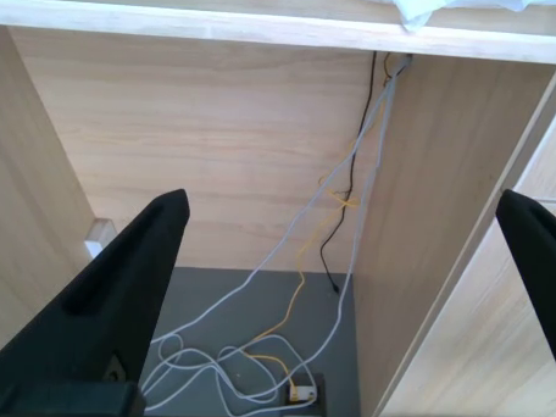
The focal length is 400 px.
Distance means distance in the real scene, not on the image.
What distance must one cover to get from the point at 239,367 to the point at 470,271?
0.797 meters

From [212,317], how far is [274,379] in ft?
0.818

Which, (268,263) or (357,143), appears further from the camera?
(268,263)

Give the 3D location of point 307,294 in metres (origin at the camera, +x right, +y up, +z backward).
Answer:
(0.092, -0.256, -1.205)

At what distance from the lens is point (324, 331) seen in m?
1.132

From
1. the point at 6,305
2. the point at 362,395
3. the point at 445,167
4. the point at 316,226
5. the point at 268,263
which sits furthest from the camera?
the point at 268,263

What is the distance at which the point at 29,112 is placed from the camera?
2.934 feet

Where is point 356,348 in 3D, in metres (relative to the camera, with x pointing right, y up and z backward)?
(0.217, -0.383, -1.100)

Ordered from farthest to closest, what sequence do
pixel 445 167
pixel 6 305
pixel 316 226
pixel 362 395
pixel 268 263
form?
1. pixel 268 263
2. pixel 316 226
3. pixel 362 395
4. pixel 6 305
5. pixel 445 167

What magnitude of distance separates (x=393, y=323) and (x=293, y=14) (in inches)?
24.18

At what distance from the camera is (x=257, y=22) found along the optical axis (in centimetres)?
25.6

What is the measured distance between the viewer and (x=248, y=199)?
1.075m

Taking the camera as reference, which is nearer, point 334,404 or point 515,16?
point 515,16

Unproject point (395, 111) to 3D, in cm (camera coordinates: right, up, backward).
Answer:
(23.0, 18.7, -78.7)

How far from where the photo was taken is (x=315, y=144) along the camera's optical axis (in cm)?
93.5

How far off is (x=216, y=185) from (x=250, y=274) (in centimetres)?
33.6

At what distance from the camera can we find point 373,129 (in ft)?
2.867

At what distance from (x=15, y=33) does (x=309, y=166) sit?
628 mm

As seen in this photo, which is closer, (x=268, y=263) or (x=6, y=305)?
(x=6, y=305)

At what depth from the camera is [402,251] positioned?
690 mm

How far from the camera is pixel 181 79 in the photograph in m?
0.861

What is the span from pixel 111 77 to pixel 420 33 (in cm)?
77.1

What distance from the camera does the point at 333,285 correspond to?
1.221 m
